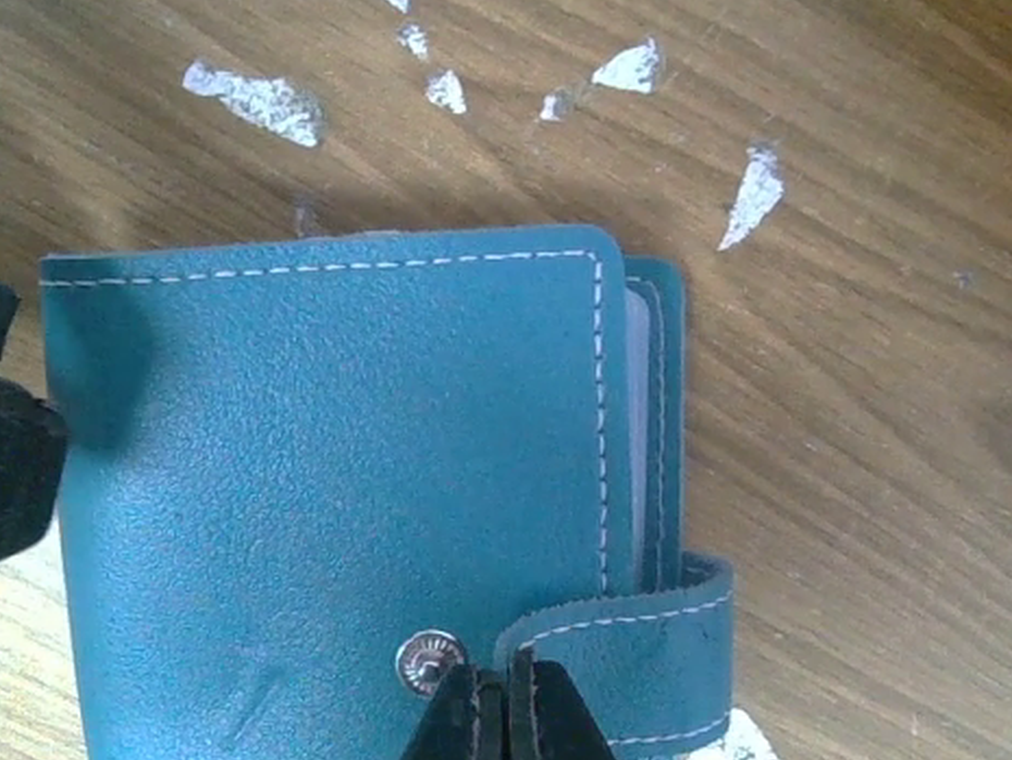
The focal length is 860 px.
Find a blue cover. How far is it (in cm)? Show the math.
Position in the image: (351, 447)
Edges: (70, 604), (679, 552)
Span in the image = √((679 − 70)² + (604 − 552)²) = 611 px
Real span ≈ 7.7 cm
Depth = focal length × real span / span in the image = 860 × 7.7 / 611 = 10.8 cm
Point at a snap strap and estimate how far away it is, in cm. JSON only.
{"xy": [645, 656], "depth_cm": 10.4}
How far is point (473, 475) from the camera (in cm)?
10.0
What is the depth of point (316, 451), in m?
0.099
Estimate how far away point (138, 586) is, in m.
0.102
